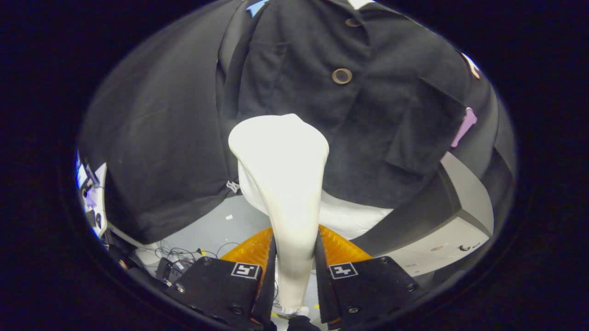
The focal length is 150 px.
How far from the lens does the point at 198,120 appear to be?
71.4 centimetres

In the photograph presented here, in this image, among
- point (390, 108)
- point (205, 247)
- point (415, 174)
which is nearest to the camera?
point (390, 108)

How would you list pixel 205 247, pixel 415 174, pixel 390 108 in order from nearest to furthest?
1. pixel 390 108
2. pixel 415 174
3. pixel 205 247

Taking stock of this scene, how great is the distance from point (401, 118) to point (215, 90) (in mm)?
962

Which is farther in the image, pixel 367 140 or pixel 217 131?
pixel 217 131

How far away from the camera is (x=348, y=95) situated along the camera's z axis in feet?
0.48

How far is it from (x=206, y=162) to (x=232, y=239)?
0.71m

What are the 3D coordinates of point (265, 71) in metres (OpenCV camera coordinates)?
(-0.047, -0.158, 0.166)

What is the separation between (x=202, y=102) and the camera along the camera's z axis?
0.66 m

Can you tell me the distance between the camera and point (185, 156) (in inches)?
31.14

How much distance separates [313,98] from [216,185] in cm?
126.7

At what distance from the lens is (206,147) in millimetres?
886

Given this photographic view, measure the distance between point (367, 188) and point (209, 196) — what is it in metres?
1.35

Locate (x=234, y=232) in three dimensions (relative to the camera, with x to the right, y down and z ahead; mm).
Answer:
(-509, 595, 996)

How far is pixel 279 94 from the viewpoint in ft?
0.60

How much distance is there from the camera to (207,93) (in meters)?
0.64

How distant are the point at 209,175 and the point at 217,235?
1.851 ft

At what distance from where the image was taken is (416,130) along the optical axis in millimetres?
137

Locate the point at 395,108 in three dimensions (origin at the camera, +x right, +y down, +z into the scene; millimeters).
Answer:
(116, -81, 136)

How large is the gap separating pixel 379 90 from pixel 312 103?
8.7cm

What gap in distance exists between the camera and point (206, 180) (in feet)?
3.44

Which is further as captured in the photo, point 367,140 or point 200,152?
point 200,152

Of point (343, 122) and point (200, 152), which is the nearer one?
point (343, 122)
